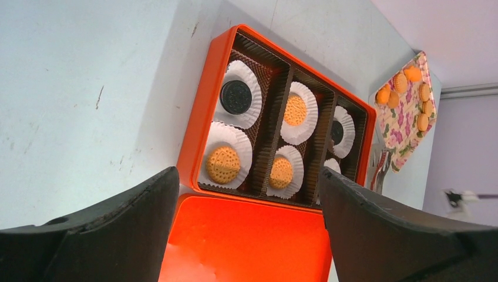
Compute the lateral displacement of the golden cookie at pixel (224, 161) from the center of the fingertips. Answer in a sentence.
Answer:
I'd say 0.032 m to the left.
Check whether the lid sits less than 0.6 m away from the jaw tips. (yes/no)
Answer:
Yes.
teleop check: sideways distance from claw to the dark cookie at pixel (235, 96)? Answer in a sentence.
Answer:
It's 0.017 m to the left.
